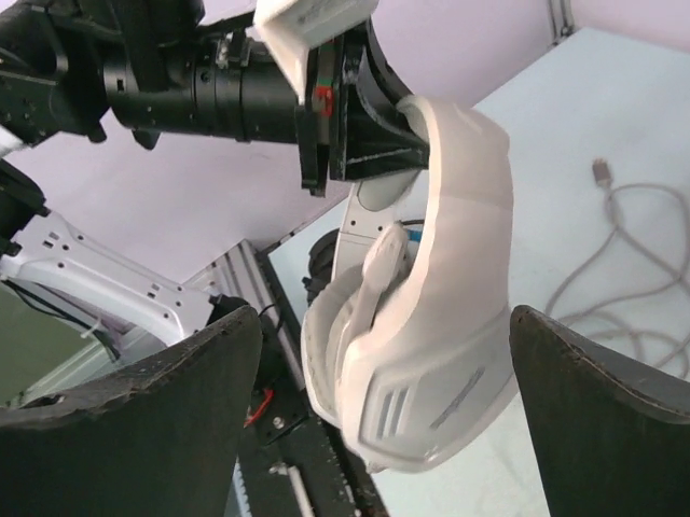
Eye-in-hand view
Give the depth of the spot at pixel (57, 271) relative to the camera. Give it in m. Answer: 0.473
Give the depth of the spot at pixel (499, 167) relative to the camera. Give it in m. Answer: 0.207
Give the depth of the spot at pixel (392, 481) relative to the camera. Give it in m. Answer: 0.483
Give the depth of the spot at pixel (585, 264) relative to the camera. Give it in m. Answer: 0.521
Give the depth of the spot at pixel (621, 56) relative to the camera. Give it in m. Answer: 0.703
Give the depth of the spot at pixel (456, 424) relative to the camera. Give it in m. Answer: 0.219
